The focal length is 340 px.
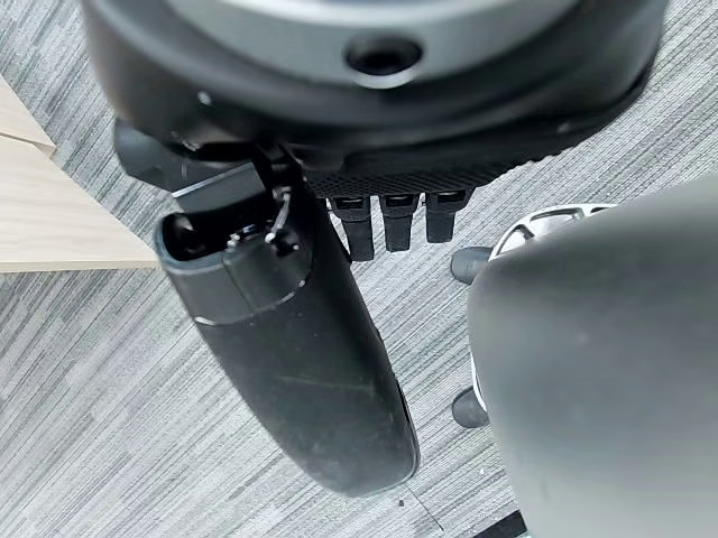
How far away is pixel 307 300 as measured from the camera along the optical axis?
6.6 centimetres

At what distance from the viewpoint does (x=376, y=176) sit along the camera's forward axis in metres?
0.062

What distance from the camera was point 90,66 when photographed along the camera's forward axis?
27.66 inches

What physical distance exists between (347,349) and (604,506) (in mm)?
77

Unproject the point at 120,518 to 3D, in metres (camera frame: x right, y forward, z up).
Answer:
(-0.569, 0.811, -0.572)

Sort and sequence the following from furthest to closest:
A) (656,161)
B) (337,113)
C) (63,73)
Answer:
(63,73) → (656,161) → (337,113)

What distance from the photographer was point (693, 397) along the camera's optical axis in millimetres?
71

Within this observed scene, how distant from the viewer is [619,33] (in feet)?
0.135

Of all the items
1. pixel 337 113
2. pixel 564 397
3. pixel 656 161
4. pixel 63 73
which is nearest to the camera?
pixel 337 113

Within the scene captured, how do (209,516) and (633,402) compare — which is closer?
(633,402)

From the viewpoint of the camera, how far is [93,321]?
0.764m

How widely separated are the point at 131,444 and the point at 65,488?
285 millimetres

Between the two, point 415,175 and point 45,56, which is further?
point 45,56

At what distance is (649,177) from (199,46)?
63.7 cm

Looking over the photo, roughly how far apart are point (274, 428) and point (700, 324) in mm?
101

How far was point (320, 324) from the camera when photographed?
0.069m

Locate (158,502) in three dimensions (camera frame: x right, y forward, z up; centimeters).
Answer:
(-45.3, 77.5, -50.7)

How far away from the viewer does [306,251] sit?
6.4cm

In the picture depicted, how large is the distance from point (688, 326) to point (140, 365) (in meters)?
0.879

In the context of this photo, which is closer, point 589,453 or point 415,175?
point 415,175

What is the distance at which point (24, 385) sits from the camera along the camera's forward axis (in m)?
0.851

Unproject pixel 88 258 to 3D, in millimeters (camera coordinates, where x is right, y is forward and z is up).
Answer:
(-418, 528, 35)

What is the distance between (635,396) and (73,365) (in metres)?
1.037
